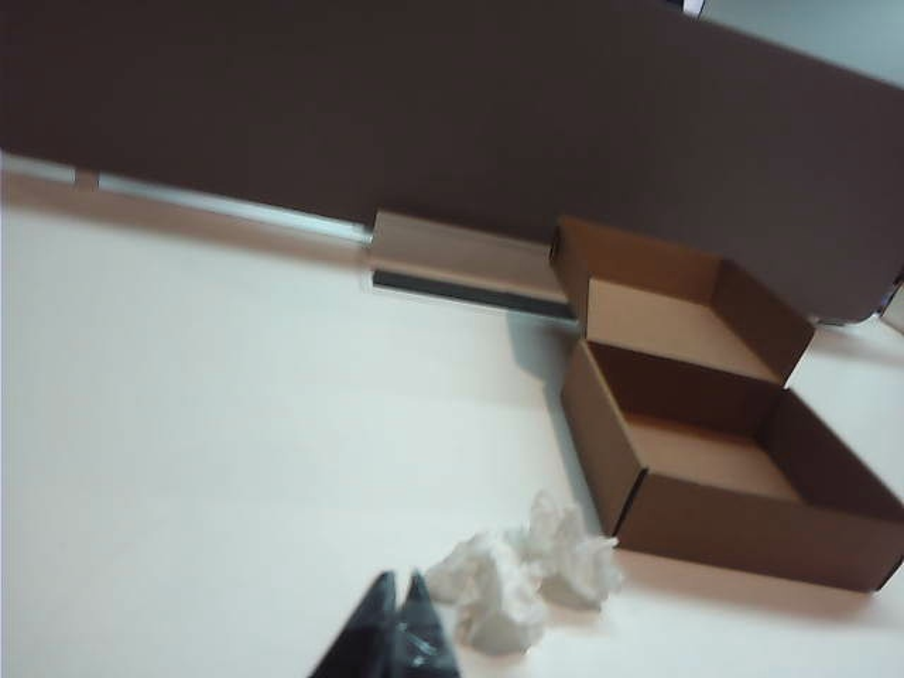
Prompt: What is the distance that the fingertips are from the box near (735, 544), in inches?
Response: Distance is 15.4 in.

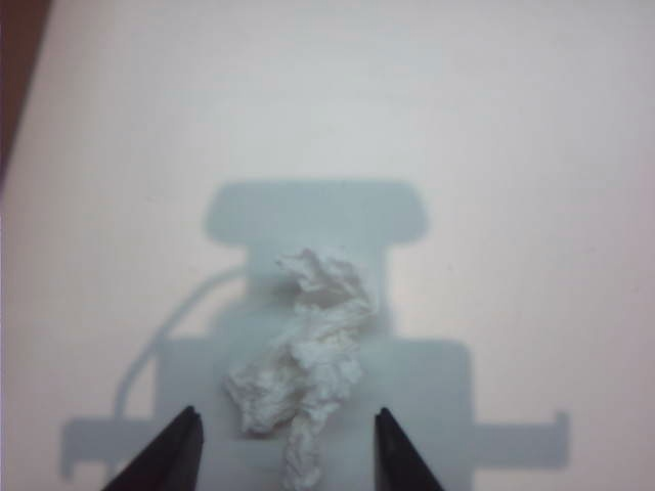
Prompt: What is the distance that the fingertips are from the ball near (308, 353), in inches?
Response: Distance is 3.0 in.

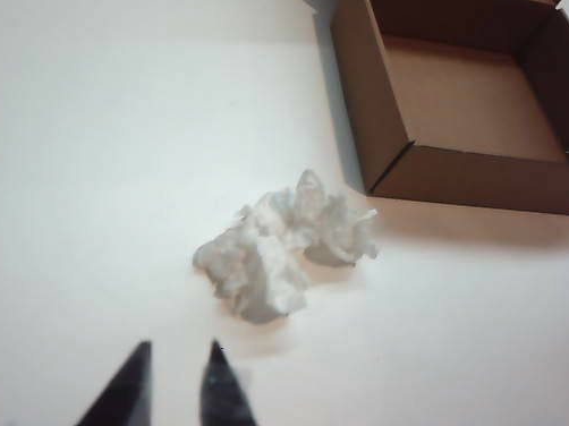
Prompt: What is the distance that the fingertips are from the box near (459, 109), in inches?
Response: Distance is 16.3 in.

